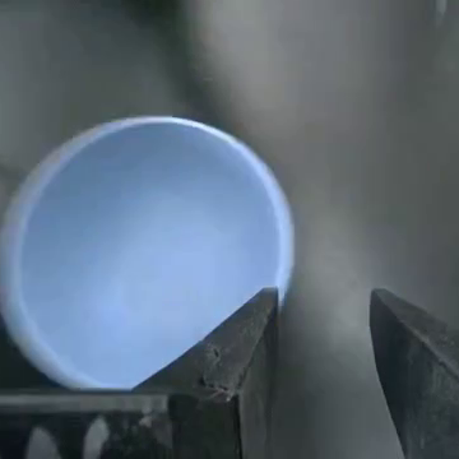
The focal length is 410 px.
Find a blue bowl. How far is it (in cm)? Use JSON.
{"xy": [142, 249], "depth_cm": 27.8}
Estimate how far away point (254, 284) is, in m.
0.26
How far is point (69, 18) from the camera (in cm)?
33.2
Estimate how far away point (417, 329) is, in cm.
8.0
